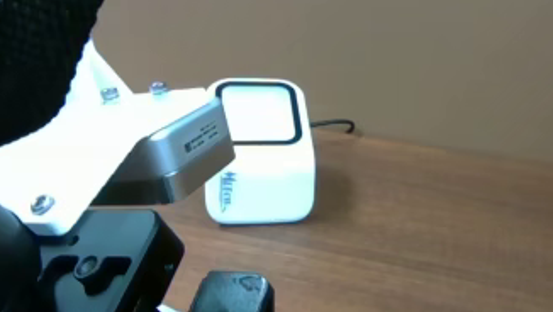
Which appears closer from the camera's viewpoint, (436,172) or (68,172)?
(68,172)

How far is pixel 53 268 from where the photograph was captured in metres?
0.137

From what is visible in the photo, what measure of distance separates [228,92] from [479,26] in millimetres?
265

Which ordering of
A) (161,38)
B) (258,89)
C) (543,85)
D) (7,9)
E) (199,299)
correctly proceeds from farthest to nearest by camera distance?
1. (161,38)
2. (543,85)
3. (258,89)
4. (199,299)
5. (7,9)

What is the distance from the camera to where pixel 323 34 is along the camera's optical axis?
602 mm

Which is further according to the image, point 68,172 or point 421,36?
point 421,36

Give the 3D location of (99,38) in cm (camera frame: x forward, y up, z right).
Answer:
(69.5, 14.1, -20.8)

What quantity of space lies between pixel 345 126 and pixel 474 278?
0.277 metres

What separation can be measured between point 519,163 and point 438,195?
0.131 m

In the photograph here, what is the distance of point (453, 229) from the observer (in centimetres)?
45.9

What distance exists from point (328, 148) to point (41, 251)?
475 mm

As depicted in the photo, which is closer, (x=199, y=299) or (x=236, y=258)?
(x=199, y=299)

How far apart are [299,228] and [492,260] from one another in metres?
0.160

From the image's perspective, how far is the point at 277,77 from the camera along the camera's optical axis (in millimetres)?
641

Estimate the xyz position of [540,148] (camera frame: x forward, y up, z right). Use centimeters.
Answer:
(57.6, 0.8, 29.3)

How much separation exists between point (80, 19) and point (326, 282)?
0.337 meters

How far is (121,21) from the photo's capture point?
675 mm

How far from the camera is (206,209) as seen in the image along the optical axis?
0.488 m

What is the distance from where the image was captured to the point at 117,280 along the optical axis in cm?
12.7

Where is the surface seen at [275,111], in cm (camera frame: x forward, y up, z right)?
(49.2, 4.0, 0.1)

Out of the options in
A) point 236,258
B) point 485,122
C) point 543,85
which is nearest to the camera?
point 236,258

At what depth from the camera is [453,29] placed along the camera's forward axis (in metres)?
0.553

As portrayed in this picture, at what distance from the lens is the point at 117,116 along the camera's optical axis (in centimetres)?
16.4
